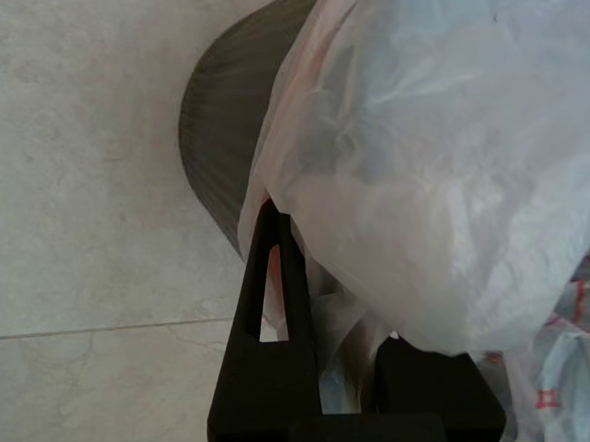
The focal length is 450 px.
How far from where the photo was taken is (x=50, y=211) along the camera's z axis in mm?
318

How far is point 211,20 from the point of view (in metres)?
0.333

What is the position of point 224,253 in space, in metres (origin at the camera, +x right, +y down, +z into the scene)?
(-0.062, 0.028, 0.388)

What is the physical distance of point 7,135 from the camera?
294 millimetres

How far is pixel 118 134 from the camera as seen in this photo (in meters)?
0.324

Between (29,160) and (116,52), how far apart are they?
3.82 inches

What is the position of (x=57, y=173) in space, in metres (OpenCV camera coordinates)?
(-0.170, -0.034, 0.313)

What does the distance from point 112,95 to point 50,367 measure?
221 mm

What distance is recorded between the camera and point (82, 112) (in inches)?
12.21

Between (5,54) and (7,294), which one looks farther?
(7,294)

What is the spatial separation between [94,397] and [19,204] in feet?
0.574

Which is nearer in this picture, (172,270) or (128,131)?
(128,131)

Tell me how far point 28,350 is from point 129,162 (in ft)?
0.549

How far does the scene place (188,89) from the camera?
0.330 m

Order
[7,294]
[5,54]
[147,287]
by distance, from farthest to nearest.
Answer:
[147,287] > [7,294] > [5,54]

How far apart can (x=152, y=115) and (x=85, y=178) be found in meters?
0.067

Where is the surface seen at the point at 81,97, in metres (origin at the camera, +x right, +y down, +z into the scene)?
(-0.150, -0.087, 0.308)

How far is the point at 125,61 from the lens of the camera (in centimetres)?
31.3

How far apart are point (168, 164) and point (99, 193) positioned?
0.056 meters

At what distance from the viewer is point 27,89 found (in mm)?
292

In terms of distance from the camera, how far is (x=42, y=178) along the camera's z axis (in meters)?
0.310

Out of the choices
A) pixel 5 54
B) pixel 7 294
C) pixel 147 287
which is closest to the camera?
pixel 5 54
